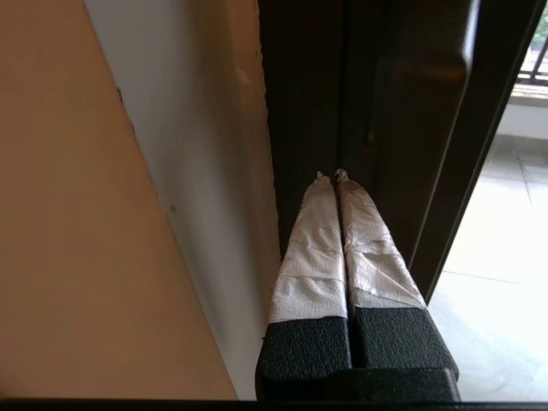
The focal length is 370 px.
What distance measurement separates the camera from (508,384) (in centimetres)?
96.6

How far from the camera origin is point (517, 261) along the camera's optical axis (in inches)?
47.94

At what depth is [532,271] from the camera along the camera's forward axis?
118.8 cm

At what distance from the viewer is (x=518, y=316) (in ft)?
3.58

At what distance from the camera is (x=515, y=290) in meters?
1.15

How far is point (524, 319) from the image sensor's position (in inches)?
42.51

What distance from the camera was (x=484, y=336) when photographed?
1.06 metres

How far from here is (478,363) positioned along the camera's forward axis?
1.01 metres

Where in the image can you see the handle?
(421, 63)

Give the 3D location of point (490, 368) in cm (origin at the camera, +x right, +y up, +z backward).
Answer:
(61.8, -46.7, -99.9)

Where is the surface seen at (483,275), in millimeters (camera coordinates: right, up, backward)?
(711, -239, -1197)
